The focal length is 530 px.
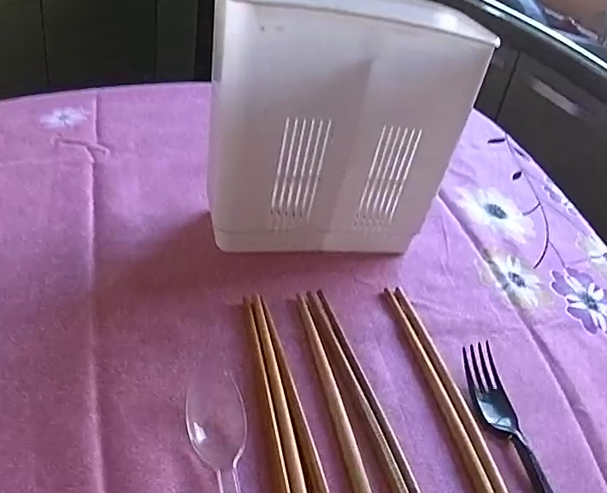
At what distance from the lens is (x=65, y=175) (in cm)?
36.1

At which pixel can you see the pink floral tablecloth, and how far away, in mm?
[39, 344], 245 mm

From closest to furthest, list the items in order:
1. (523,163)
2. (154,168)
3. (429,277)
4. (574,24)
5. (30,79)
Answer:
1. (429,277)
2. (154,168)
3. (523,163)
4. (574,24)
5. (30,79)

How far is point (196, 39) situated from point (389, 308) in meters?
1.499

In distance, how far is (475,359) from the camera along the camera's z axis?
11.78 inches

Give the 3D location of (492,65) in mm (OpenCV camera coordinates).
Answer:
(337, -330, 851)

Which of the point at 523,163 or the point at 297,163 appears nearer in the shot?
the point at 297,163

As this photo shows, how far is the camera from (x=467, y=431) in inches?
10.15

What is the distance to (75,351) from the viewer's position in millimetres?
246

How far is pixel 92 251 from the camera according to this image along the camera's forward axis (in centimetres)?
30.4

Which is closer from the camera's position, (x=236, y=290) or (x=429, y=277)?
(x=236, y=290)

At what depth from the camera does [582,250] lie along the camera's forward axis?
0.430m

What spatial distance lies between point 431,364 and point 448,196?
18.8 cm

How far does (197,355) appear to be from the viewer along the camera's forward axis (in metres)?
0.260

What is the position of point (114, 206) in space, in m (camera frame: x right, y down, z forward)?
(-0.125, -0.031, 0.341)

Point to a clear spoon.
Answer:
(220, 430)

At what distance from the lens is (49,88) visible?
162.4 cm

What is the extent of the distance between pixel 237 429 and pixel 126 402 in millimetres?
55

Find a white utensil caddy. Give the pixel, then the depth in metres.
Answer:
[340, 113], 0.269 metres

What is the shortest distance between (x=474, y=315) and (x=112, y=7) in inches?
66.74
